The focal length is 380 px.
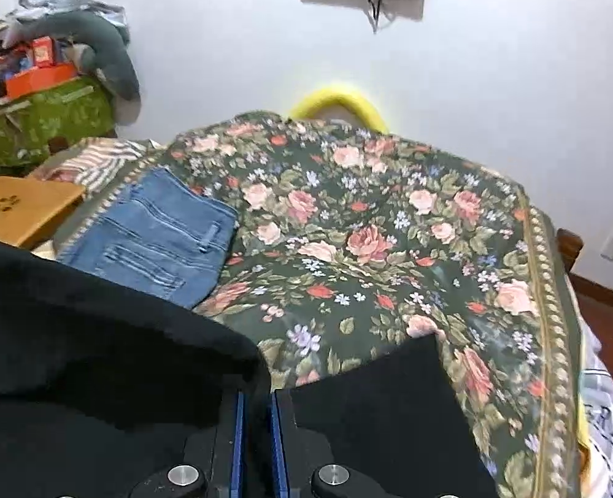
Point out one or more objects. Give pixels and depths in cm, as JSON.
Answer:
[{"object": "floral bedspread", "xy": [385, 247], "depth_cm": 48.6}]

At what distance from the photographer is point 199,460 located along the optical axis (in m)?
0.08

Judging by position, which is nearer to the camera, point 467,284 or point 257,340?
point 257,340

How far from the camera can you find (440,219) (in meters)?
0.51

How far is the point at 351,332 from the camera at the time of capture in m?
0.31

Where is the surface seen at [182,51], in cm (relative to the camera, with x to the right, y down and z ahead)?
(-45.7, -81.7, 132.5)

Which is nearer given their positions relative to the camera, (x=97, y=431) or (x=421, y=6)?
(x=97, y=431)

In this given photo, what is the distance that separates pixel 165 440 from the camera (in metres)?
0.15

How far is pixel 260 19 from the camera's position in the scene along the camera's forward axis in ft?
3.95

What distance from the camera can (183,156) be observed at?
0.65 meters

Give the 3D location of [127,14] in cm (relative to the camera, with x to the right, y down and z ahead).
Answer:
(-68.6, -103.3, 125.3)

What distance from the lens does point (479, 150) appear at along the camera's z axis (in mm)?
1279

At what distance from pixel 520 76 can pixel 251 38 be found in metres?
0.97

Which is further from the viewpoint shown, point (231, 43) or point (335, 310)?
point (231, 43)

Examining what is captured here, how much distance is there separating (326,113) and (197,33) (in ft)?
1.95

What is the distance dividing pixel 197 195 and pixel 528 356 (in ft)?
1.60

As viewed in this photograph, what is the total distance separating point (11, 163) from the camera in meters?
1.23

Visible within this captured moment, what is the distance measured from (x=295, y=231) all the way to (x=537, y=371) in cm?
37.4
